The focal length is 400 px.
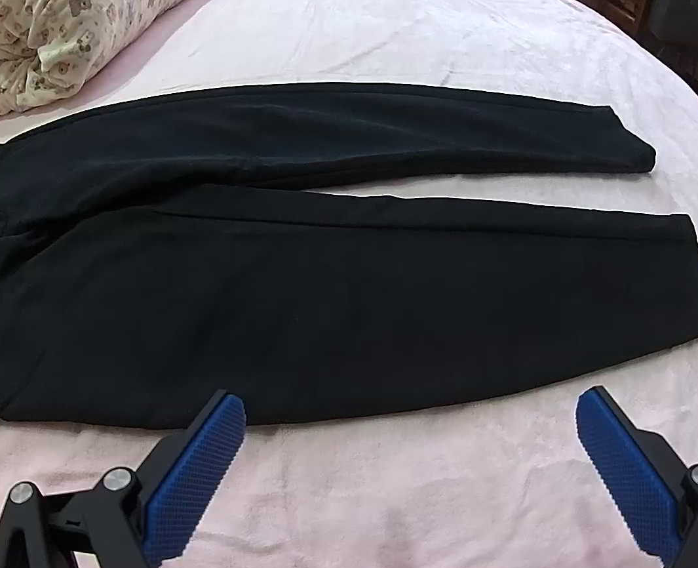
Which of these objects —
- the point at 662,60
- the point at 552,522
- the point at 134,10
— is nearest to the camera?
the point at 552,522

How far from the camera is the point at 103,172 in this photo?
1.026 ft

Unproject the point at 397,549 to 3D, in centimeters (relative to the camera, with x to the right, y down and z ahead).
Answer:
(2.1, 14.5, 18.6)

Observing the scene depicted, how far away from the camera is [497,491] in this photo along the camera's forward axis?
7.90 inches

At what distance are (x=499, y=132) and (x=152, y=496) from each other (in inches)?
15.80

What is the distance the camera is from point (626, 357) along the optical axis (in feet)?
0.779

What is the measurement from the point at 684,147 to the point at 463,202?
465 millimetres

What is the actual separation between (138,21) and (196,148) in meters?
0.457

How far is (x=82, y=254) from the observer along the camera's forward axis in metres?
0.272

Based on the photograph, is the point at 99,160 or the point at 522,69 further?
the point at 522,69

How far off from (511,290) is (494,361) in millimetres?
57

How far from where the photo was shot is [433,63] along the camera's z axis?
54.1cm

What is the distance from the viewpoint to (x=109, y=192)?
0.300 metres

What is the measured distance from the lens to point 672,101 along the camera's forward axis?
0.517 meters

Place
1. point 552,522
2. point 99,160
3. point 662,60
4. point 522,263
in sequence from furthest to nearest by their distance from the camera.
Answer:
point 662,60
point 99,160
point 522,263
point 552,522

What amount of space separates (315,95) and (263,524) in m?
0.379

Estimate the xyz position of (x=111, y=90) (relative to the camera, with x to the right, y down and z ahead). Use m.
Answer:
(-0.390, -0.298, 0.507)

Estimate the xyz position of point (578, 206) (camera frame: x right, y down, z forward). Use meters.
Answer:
(0.214, -0.074, 0.331)

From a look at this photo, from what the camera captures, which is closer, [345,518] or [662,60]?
[345,518]

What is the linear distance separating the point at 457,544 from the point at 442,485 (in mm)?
37

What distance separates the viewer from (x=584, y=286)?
0.266 meters

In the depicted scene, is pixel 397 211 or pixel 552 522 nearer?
pixel 552 522

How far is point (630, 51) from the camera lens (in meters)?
0.640
